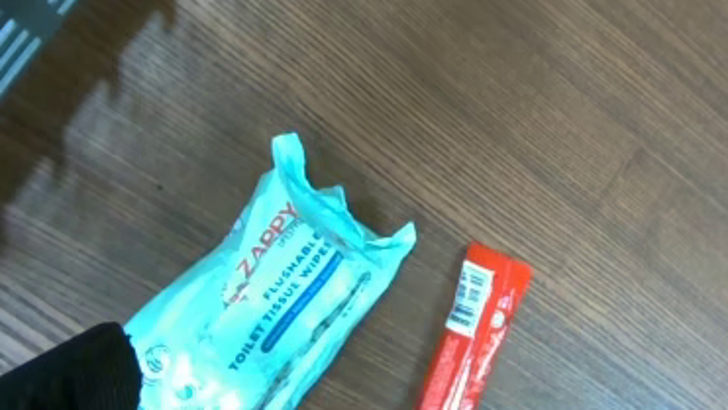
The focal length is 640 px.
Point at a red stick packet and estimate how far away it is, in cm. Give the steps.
Position in the image: (497, 275)
Edges: (433, 363), (485, 381)
Apparent size = √((485 − 433)² + (381 − 363)²) = 55 px
Real size ≈ 2.7 cm
Depth = focal length × real size / apparent size = 640 × 2.7 / 55 = 31.4 cm
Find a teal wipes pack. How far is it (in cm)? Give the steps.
Position in the image: (244, 328)
Edges: (193, 266), (326, 364)
Apparent size = √((326 − 193)² + (364 − 266)²) = 165 px
Real size ≈ 6.6 cm
Depth = focal length × real size / apparent size = 640 × 6.6 / 165 = 25.6 cm
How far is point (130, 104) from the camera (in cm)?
26.3
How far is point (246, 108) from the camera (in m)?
0.279
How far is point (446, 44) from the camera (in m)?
0.313
